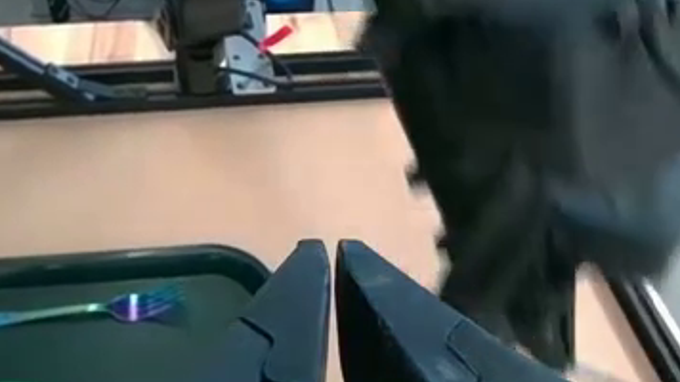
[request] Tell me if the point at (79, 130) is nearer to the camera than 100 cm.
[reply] Yes.
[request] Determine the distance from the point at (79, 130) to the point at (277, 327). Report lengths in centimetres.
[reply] 67.0 cm.
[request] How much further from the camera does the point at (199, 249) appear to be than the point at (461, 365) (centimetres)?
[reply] 49.8 cm.
